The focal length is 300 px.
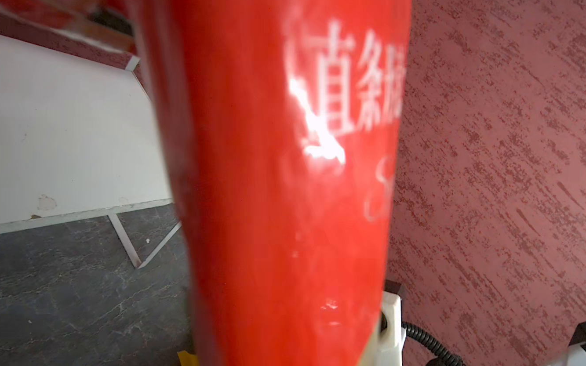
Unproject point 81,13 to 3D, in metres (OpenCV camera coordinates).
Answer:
(-0.049, -0.037, 0.068)

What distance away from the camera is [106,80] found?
0.357 metres

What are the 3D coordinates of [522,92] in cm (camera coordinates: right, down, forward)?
(49.8, -18.4, 64.1)

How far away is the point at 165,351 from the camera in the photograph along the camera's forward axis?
14.94 inches

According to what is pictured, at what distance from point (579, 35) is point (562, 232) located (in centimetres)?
37.4

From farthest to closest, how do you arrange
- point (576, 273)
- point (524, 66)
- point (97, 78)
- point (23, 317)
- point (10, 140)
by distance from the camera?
1. point (524, 66)
2. point (576, 273)
3. point (97, 78)
4. point (23, 317)
5. point (10, 140)

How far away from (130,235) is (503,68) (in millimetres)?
806

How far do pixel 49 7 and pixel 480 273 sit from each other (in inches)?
31.69

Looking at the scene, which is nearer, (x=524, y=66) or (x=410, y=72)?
(x=524, y=66)

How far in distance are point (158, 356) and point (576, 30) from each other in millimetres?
919

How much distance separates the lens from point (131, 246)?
0.432 meters

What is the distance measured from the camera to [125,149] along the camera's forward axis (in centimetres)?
31.1

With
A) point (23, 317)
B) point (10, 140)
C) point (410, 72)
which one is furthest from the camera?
point (410, 72)

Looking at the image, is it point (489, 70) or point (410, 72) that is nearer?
point (489, 70)

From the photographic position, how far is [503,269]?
2.130ft

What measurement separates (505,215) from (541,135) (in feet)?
0.567

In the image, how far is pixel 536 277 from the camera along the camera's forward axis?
621mm

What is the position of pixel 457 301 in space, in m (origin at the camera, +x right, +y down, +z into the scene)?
(0.384, 0.259, 0.692)

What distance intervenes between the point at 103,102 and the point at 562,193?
81.6 cm

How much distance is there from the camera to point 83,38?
3.02 inches

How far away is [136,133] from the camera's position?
1.104ft

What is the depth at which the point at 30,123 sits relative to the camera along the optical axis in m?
0.250
